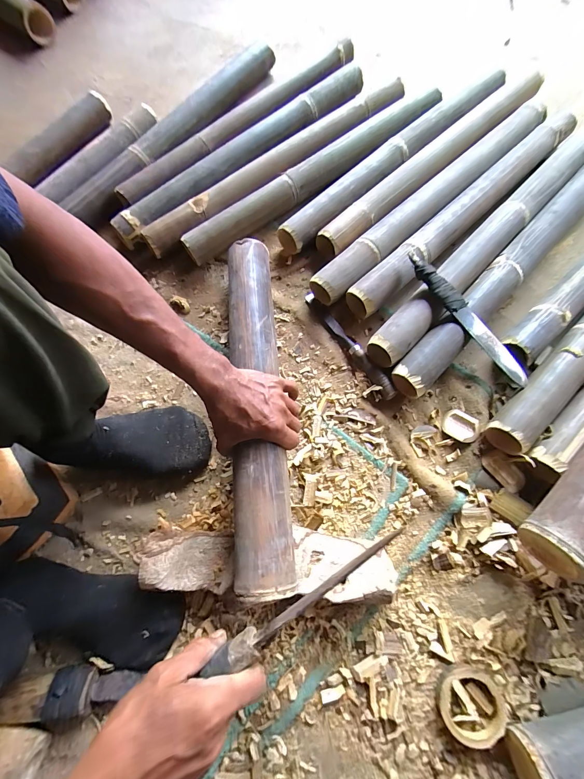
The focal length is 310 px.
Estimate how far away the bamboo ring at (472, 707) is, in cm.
39.7
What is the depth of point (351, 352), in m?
0.542
